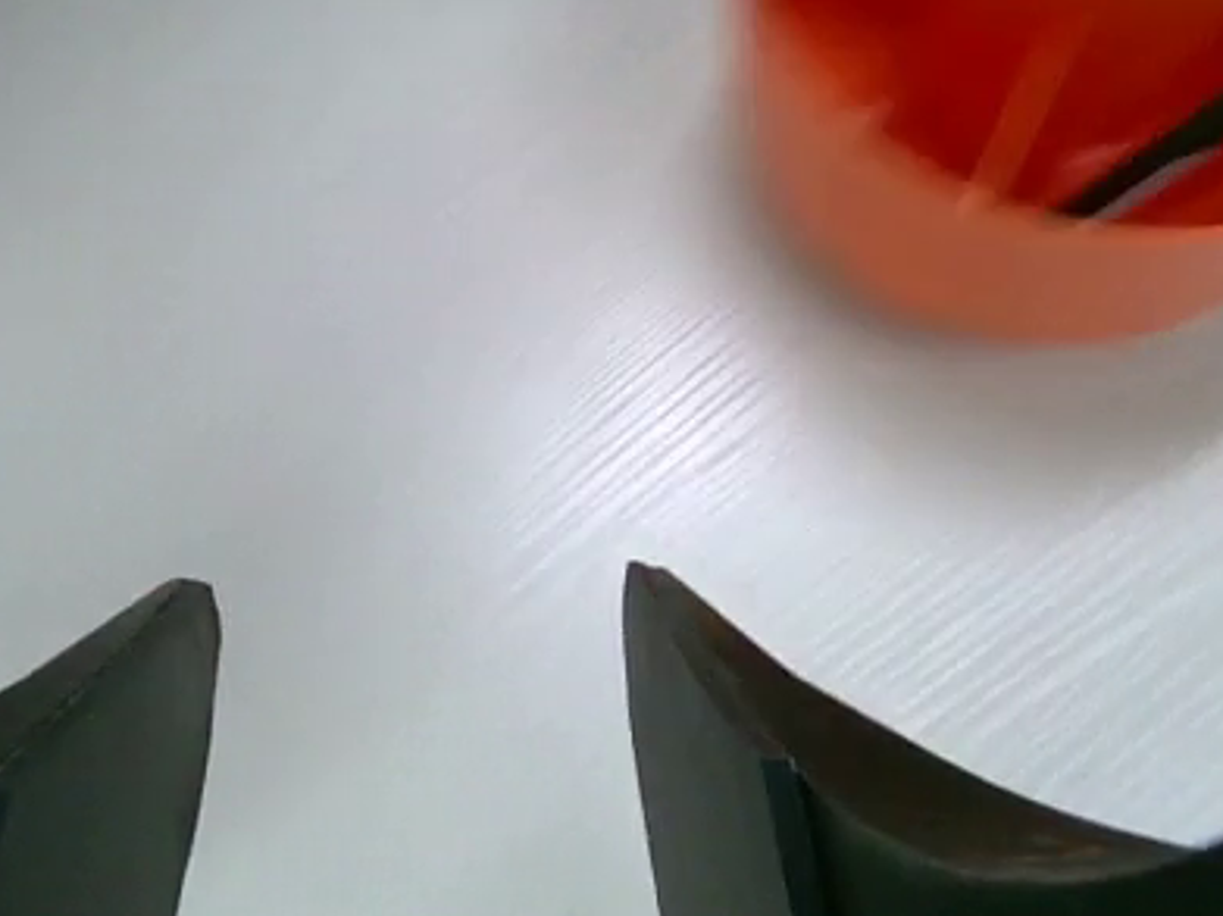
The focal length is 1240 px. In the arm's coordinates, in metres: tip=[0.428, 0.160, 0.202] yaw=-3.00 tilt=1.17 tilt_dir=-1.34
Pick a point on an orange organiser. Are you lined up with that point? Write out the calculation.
Orange organiser: pixel (989, 7)
Going straight down, the gripper lands at: (591, 703)
Offset right in the image ≈ 0.096 m
Offset up in the image ≈ 0.131 m
Image right, in the arm's axes = (cos(yaw), sin(yaw)) = (cos(-3.00), sin(-3.00)) = (-0.990, -0.141)
Image up, in the arm's axes = (-sin(yaw), cos(yaw)) = (0.141, -0.990)
Move = offset right * image right + offset up * image up = 0.096 * (-0.990, -0.141) + 0.131 * (0.141, -0.990) = (-0.077, -0.143) m
Target = tip + move = (0.428, 0.160) + (-0.077, -0.143) = (0.351, 0.017) m
Distance to move = sqrt((-0.077)^2 + (-0.143)^2) = 0.162 m
Lined up (within 0.02 m)? 0.162 >= 0.02, so no
